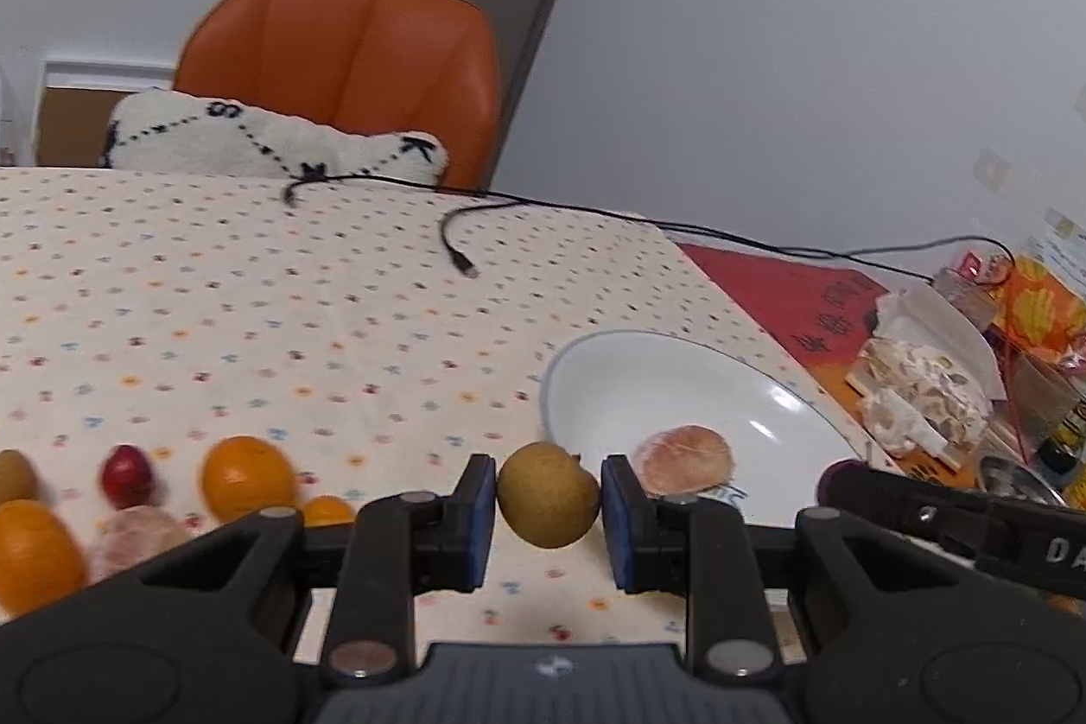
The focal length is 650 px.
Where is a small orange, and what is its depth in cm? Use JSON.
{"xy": [248, 475], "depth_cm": 21.2}
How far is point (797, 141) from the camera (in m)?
1.10
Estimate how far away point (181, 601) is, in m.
0.06
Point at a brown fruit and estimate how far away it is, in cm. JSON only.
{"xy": [546, 495], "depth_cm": 14.6}
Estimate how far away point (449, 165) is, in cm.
86.8
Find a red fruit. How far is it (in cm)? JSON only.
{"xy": [128, 479], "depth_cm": 19.9}
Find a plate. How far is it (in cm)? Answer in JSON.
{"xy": [623, 386], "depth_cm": 37.5}
